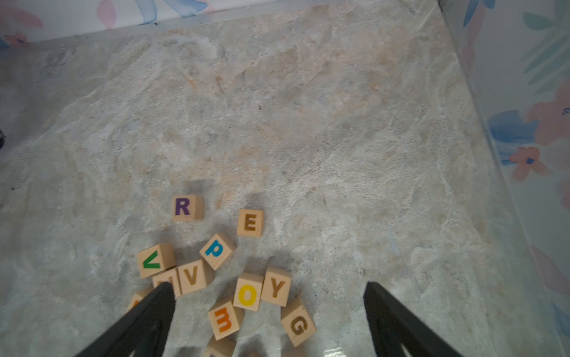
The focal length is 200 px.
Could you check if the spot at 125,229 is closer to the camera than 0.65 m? Yes.
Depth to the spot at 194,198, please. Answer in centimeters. 25.4 cm.
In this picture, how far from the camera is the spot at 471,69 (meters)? 0.337 m.
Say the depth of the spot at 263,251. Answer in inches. 10.4 in.
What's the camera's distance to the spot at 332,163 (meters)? 0.285 m.
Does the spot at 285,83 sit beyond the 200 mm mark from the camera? Yes.
